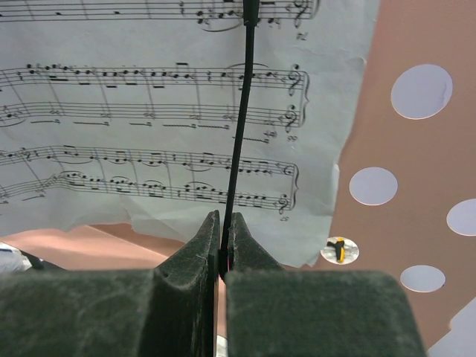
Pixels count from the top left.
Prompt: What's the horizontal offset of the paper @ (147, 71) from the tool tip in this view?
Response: The TCP must translate sideways to align with the paper @ (147, 71), by 3.6 cm to the left.

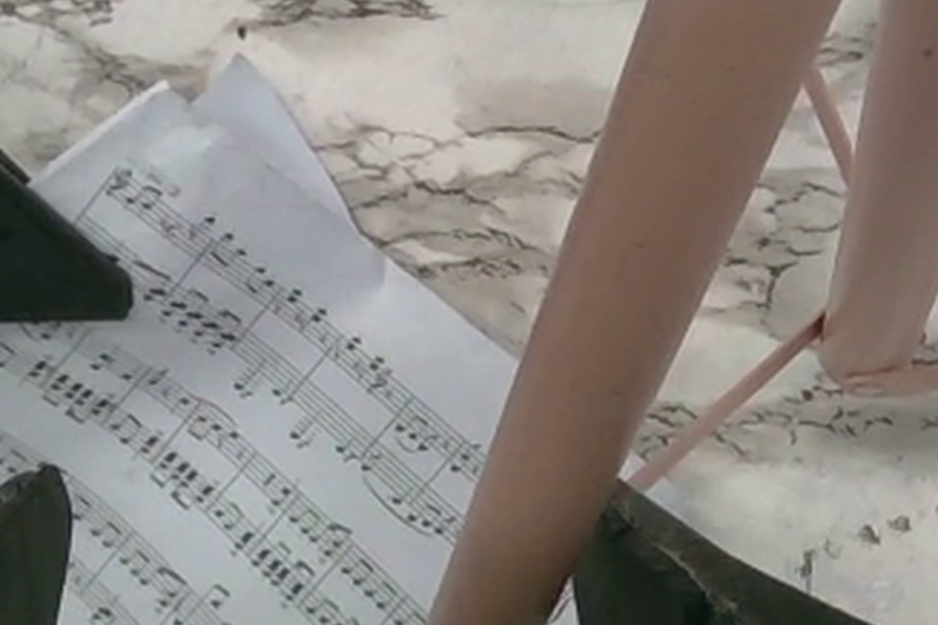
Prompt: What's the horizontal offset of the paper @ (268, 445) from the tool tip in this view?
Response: The TCP must translate sideways to align with the paper @ (268, 445), by 1.9 cm to the left.

